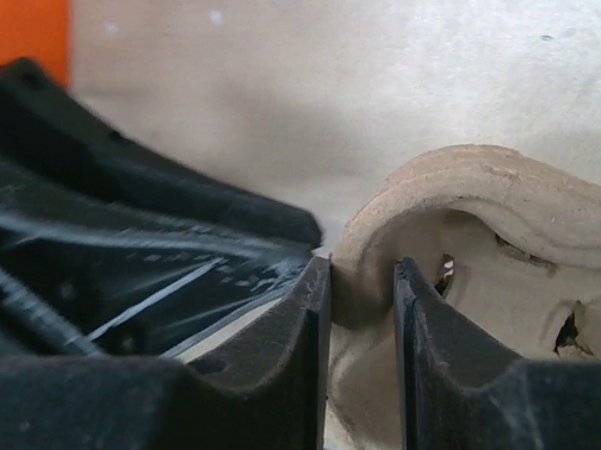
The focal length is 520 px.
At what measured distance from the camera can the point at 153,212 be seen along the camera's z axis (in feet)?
0.629

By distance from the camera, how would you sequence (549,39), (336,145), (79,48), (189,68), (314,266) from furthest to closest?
(79,48) → (189,68) → (336,145) → (549,39) → (314,266)

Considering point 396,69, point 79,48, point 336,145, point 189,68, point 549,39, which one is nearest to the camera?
point 549,39

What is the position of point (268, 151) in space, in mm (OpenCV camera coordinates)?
(-15, -36, 258)

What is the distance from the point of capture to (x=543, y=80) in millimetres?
182

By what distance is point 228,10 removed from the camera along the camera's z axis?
24.8cm

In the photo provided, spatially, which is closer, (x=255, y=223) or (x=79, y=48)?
(x=255, y=223)

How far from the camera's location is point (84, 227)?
16.0 cm

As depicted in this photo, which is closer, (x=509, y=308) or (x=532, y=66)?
(x=509, y=308)

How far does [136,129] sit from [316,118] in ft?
0.385

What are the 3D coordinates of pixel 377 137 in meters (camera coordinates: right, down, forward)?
(0.034, -0.039, 0.225)

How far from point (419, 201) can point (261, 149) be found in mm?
145

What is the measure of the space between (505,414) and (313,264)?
0.103 metres

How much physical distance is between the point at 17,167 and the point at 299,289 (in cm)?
10.1

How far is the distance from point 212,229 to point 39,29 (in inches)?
7.49

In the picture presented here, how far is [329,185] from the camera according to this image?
24.5 cm

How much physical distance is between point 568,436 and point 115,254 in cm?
16.0

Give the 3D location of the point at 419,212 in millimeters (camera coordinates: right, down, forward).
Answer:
(31, -3, 131)

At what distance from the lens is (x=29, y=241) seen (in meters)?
0.165

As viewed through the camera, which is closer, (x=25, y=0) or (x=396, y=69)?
(x=396, y=69)

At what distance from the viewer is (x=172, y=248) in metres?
0.169

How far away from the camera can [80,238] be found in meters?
0.160

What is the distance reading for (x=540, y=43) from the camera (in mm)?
179
